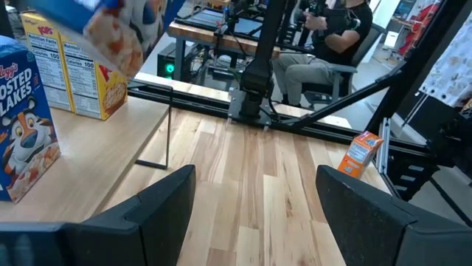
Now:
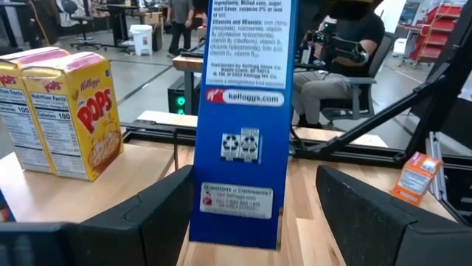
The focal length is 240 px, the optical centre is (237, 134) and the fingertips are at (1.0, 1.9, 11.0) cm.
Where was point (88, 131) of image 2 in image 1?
[105, 80]
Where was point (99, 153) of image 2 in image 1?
[110, 99]
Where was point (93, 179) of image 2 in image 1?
[104, 119]
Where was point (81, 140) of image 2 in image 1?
[99, 86]
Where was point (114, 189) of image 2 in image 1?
[121, 129]
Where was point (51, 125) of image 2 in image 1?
[77, 71]
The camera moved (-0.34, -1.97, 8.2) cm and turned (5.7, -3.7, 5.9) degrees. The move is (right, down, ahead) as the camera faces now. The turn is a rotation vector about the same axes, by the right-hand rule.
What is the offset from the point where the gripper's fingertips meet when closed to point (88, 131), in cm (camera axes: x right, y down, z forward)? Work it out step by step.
Match in image 1: (105, 80)
Lens distortion: small
Corrected for the turn = (105, 80) rotated by (-5.7, 3.7, -5.9) degrees = (123, 118)
Parallax in x = 123 - 88 = 35 px
Pixels from centre = 123 - 237 = -114 px
Depth = (focal length * move right - pixels from centre * move ahead) / parallax = (240 * (-0.34) - (-114) * 8.2) / 35 = (-81.6 - (-934.8)) / 35 = 853.2 / 35 = 24.4 cm
Right of the camera: about -15.3 cm
Down from the camera: about -0.3 cm
From the fingertips = (right, down, depth) - fingertips = (-15.3, -0.3, 24.4) - (1.0, 1.9, 11.0) = (-16.3, -2.2, 13.4) cm
Would closing now pinch that exact spot? no
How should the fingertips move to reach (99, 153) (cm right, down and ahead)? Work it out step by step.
Match in image 1: (110, 99)
Lens distortion: small
Corrected for the turn = (110, 99) rotated by (-5.7, 3.7, -5.9) degrees = (128, 136)
Parallax in x = 128 - 99 = 29 px
Pixels from centre = 128 - 237 = -109 px
Depth = (focal length * move right - pixels from centre * move ahead) / parallax = (240 * (-0.34) - (-109) * 8.2) / 29 = (-81.6 - (-893.8)) / 29 = 812.2 / 29 = 28.0 cm
Right of the camera = (x - centre x) * depth / focal length = (99 - 237) * 28.0 / 240 = -16.1 cm
Down from the camera = (y - centre y) * depth / focal length = (153 - 134) * 28.0 / 240 = 2.2 cm
From the fingertips = (right, down, depth) - fingertips = (-16.1, 2.2, 28.0) - (1.0, 1.9, 11.0) = (-17.1, 0.3, 17.0) cm
Would closing now pinch that exact spot? no
